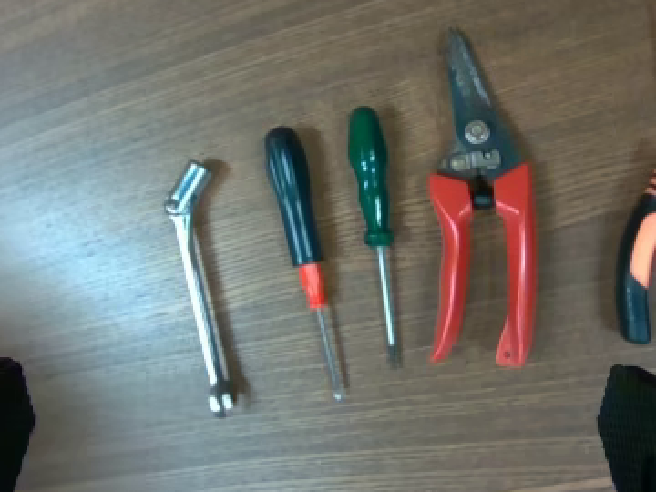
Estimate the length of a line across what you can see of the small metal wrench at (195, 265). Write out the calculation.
True span ≈ 13.7 cm
Endpoints: (185, 170), (210, 408)
Apparent span = √((210 - 185)² + (408 - 170)²) = 239 px
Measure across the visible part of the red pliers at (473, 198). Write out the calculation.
True span ≈ 4.8 cm
Endpoints: (431, 199), (531, 198)
Apparent span = √((531 - 431)² + (199 - 198)²) = 100 px
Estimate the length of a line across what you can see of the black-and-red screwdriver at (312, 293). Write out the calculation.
True span ≈ 15.0 cm
Endpoints: (279, 127), (333, 397)
Apparent span = √((333 - 279)² + (397 - 127)²) = 275 px
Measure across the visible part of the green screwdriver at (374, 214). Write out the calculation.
True span ≈ 13.8 cm
Endpoints: (361, 107), (394, 366)
Apparent span = √((394 - 361)² + (366 - 107)²) = 261 px
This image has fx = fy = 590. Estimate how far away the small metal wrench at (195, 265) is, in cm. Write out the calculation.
Distance from the camera = focal length × true span / apparent span = 590 × 13.7 / 239 = 33.8 cm
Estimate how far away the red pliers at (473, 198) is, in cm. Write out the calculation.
Distance from the camera = focal length × true span / apparent span = 590 × 4.8 / 100 = 28.3 cm
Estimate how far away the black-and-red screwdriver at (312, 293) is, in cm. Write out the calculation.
Distance from the camera = focal length × true span / apparent span = 590 × 15.0 / 275 = 32.2 cm
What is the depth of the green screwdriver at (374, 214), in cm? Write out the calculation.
Distance from the camera = focal length × true span / apparent span = 590 × 13.8 / 261 = 31.2 cm
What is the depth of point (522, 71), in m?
0.309
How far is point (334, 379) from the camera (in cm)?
32.0
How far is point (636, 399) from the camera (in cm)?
8.5
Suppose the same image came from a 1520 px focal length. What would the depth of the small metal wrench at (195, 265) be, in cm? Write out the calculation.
Distance from the camera = focal length × true span / apparent span = 1520 × 13.7 / 239 = 87.1 cm
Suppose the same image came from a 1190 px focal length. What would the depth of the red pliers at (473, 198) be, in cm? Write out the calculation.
Distance from the camera = focal length × true span / apparent span = 1190 × 4.8 / 100 = 57.1 cm
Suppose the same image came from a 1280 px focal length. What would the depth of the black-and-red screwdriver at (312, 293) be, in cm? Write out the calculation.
Distance from the camera = focal length × true span / apparent span = 1280 × 15.0 / 275 = 69.8 cm
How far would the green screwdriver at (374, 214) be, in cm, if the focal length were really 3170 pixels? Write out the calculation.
Distance from the camera = focal length × true span / apparent span = 3170 × 13.8 / 261 = 167.6 cm
